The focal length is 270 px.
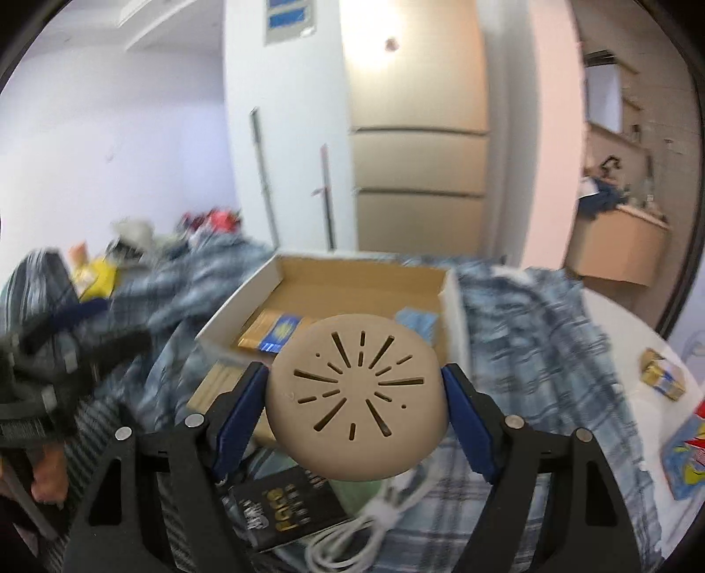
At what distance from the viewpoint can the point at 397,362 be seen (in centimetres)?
11.3

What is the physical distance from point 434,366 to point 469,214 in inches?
39.81

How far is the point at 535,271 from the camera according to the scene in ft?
1.25

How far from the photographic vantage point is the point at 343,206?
158.9cm

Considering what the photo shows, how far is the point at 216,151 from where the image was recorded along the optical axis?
2.78 meters

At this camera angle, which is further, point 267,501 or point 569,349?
point 569,349

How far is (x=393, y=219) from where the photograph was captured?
1.05m

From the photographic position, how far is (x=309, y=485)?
13.3 cm

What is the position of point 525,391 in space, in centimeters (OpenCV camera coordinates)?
(16.3, 9.1, 20.4)

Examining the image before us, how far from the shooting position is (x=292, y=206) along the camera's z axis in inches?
65.32

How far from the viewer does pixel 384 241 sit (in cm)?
111.7

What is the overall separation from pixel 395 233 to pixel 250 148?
3.794ft

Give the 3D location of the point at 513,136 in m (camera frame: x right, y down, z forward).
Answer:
(0.836, -0.815, 1.037)

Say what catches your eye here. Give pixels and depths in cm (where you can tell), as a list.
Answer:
- open cardboard box (452, 309)
- tan round bun-shaped squishy (355, 397): 10.3 cm

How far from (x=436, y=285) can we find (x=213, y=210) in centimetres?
324.9

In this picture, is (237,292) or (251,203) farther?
(251,203)

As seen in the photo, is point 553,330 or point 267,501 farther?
point 553,330

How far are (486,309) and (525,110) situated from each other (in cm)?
119.4
